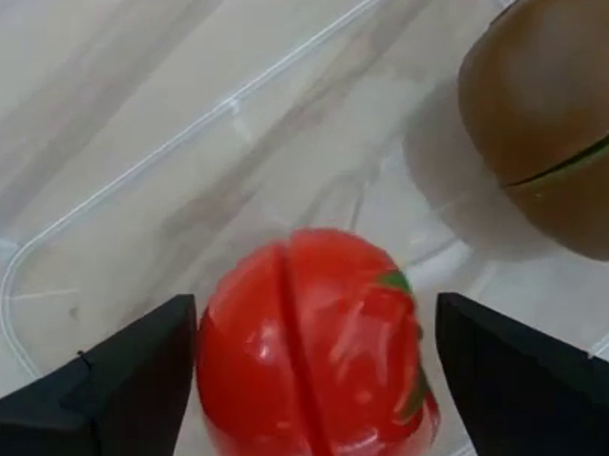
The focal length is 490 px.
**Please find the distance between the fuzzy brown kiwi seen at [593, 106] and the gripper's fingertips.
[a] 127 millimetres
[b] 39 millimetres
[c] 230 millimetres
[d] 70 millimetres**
d

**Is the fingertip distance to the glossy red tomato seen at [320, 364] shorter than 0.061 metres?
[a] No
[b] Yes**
b

